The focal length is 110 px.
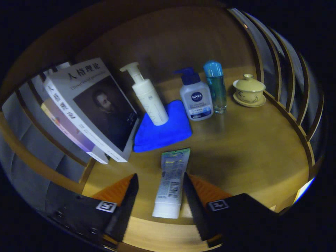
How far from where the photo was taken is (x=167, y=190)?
13.0cm

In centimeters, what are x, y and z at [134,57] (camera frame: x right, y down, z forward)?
(-8.7, -21.2, 24.6)

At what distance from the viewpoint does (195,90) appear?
0.198 meters

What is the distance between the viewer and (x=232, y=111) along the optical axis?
24.4cm

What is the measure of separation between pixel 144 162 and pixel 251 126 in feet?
0.790

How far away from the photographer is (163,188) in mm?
137

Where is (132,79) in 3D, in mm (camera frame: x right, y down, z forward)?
(-101, -153, 294)

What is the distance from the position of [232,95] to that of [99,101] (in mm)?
341

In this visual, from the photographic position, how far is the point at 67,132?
0.175m

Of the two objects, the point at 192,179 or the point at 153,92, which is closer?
the point at 192,179

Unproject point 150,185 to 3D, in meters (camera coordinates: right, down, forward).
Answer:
(-0.031, 0.122, 0.178)

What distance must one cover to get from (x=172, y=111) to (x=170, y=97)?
0.060 metres

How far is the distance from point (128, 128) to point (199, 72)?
24.7 cm

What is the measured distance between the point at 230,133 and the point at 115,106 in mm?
261

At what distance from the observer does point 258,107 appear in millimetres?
219

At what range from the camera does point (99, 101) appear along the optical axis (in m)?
0.203

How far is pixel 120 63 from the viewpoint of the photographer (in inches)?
10.18

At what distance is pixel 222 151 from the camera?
0.181m

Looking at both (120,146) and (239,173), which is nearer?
(239,173)

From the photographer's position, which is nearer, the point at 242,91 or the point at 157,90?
the point at 242,91

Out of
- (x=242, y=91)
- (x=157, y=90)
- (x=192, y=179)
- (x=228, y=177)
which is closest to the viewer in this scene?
(x=192, y=179)

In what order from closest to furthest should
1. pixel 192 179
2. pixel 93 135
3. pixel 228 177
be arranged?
pixel 192 179
pixel 228 177
pixel 93 135

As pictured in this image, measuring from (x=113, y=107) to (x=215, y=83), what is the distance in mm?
226
